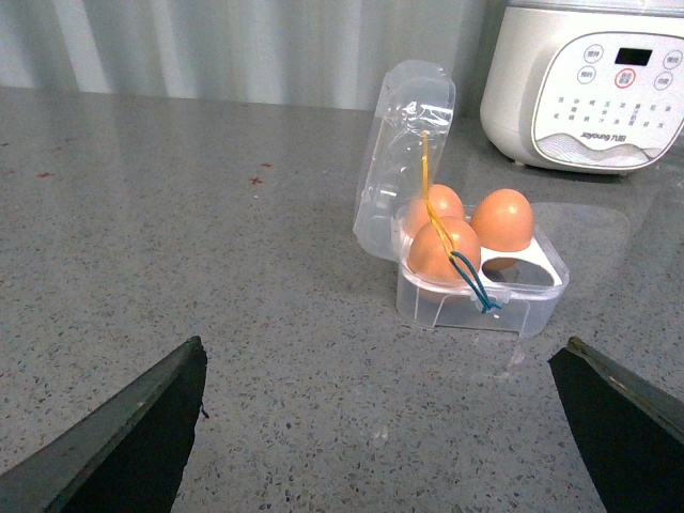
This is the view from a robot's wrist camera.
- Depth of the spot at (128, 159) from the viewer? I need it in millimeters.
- approximately 470 mm
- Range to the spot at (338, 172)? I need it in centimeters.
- approximately 46.8 cm
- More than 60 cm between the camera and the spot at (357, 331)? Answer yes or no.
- no
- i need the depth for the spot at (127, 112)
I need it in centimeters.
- approximately 64.2 cm
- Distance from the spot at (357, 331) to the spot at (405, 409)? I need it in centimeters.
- approximately 5.9 cm
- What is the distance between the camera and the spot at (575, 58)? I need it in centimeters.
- approximately 41.4 cm
